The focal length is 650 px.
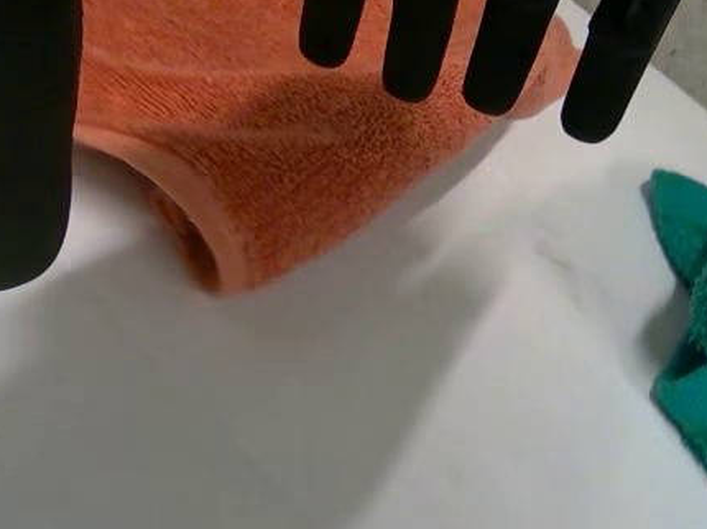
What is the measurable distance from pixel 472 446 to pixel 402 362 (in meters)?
0.030

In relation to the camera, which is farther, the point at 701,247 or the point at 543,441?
the point at 701,247

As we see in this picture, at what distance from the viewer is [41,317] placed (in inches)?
5.95

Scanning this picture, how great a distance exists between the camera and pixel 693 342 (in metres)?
0.245

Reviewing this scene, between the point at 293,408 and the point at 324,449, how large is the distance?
13mm

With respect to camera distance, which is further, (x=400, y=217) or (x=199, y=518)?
(x=400, y=217)

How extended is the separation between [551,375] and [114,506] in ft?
0.455

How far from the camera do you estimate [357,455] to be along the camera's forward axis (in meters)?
0.164

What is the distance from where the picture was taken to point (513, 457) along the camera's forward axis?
0.186 m

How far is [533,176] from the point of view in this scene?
0.291 meters

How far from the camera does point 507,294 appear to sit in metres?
0.228

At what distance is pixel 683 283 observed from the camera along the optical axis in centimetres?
28.9

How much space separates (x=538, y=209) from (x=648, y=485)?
11.7 centimetres

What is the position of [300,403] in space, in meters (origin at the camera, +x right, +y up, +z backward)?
(-0.014, -0.035, -0.165)

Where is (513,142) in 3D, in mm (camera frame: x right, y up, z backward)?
(74, 57, -302)

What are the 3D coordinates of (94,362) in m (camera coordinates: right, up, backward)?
(-0.060, -0.023, -0.148)

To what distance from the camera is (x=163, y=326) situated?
16.1 cm

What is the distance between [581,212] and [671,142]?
178 millimetres

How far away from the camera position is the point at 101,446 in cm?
13.8

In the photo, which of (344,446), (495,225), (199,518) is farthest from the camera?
(495,225)

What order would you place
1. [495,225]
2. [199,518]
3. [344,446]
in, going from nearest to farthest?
[199,518], [344,446], [495,225]

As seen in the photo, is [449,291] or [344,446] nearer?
[344,446]

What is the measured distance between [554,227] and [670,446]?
0.096 m
